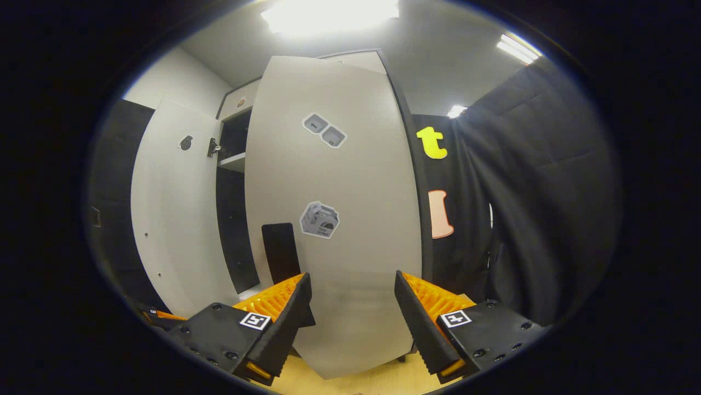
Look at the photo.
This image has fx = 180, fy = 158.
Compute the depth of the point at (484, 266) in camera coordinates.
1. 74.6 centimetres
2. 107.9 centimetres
1. 74.6 centimetres

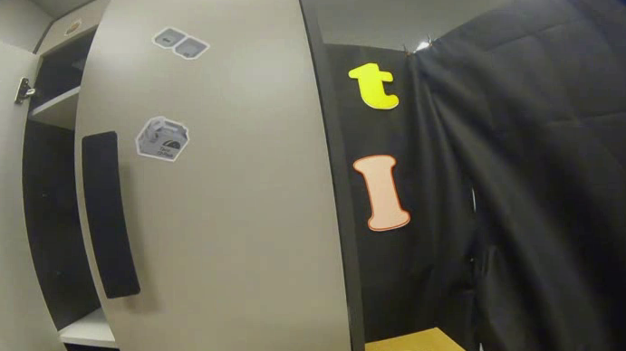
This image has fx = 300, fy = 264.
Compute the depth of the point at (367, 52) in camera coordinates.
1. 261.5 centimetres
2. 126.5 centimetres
2. 126.5 centimetres

